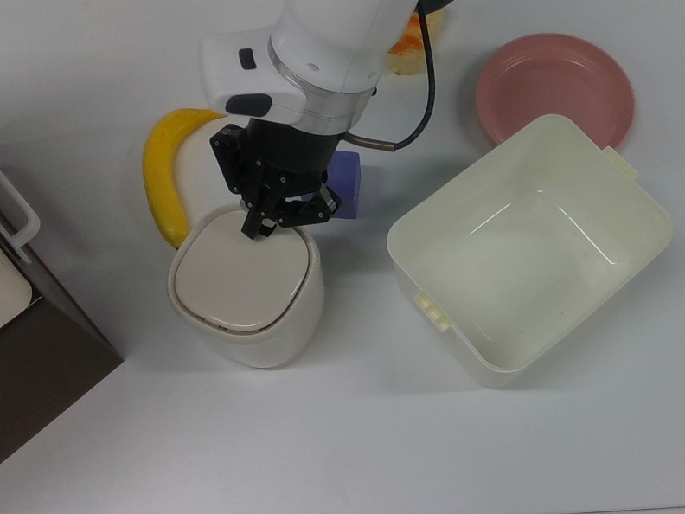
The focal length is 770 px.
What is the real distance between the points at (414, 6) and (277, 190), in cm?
22.4
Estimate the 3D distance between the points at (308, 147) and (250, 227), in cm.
15.8
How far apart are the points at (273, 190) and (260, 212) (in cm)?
4.0
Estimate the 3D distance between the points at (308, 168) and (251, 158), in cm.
6.9
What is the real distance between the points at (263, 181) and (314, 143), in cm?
9.6
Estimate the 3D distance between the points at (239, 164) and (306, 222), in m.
0.081
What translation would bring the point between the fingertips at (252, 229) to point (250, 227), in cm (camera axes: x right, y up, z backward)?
0.0, 0.3, 1.1
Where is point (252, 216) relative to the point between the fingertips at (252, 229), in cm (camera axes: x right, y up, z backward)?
0.7, 1.3, 2.9
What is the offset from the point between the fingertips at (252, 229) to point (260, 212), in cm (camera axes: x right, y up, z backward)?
1.6, 1.7, 3.9
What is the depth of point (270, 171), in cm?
66.7
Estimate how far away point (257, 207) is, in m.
0.707
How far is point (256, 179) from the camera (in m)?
0.672
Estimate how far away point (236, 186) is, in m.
0.694
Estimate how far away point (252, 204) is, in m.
0.699
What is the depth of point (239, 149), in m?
0.678
